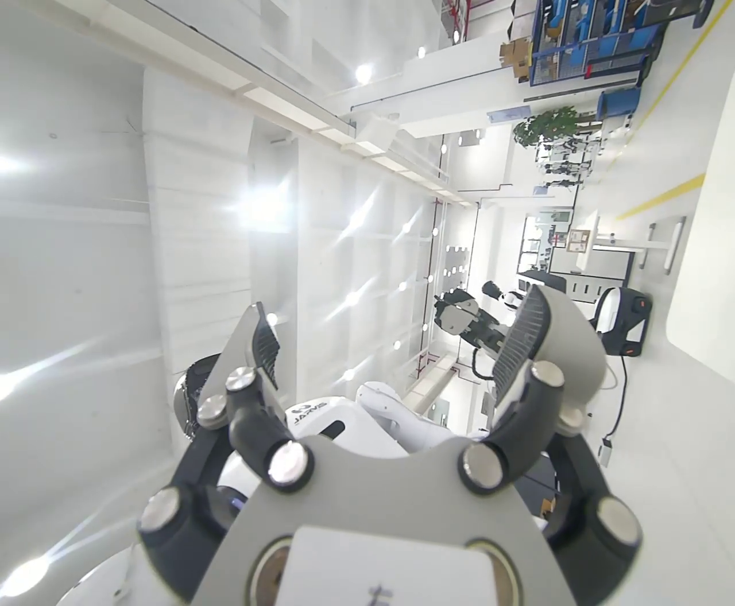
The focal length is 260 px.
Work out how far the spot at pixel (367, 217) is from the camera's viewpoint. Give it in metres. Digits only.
6.309
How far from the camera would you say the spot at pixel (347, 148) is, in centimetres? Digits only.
554.3
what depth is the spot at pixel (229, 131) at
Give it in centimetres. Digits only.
410.2
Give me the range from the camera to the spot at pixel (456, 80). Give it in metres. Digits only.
4.619
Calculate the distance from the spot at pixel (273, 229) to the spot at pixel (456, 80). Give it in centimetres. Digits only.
431.7
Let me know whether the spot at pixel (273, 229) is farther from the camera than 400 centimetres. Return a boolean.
True
